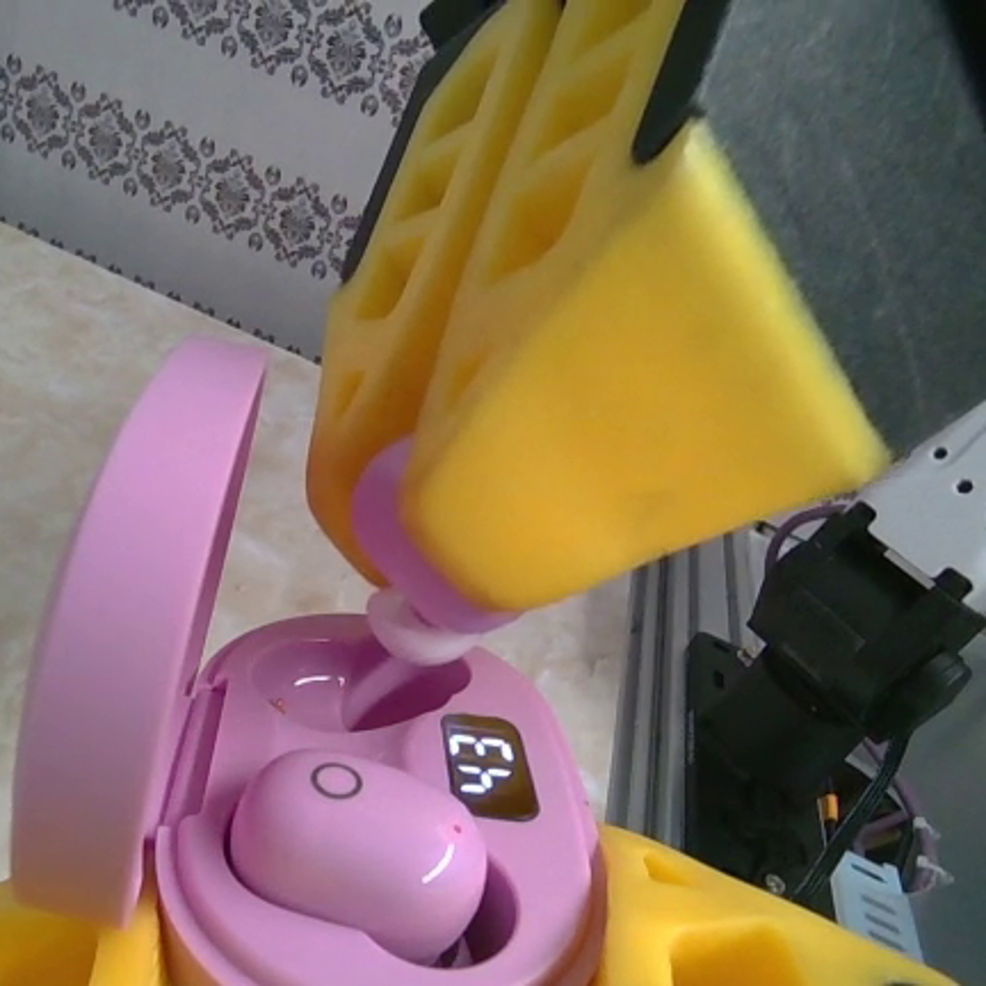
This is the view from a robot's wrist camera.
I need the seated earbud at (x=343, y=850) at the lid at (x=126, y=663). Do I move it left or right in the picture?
left
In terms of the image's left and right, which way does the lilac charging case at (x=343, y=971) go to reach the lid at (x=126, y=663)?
left
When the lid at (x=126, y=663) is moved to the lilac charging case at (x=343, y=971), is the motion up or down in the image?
down
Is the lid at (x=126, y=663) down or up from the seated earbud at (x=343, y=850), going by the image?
up
